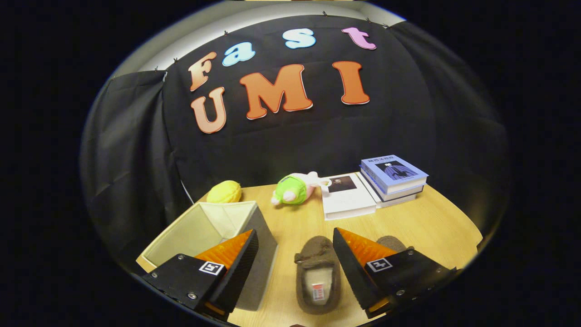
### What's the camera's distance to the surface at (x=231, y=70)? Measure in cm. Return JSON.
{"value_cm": 63.3}

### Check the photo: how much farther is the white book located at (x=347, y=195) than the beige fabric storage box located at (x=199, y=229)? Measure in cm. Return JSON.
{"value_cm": 17.2}

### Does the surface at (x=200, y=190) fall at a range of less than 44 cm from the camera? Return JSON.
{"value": false}

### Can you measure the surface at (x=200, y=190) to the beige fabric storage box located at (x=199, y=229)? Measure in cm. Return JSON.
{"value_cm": 81.2}

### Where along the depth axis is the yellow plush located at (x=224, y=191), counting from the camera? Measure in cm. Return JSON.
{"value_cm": 57.8}

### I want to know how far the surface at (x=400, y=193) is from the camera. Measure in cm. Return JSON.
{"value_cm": 35.9}

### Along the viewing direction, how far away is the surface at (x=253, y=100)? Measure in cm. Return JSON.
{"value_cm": 69.6}

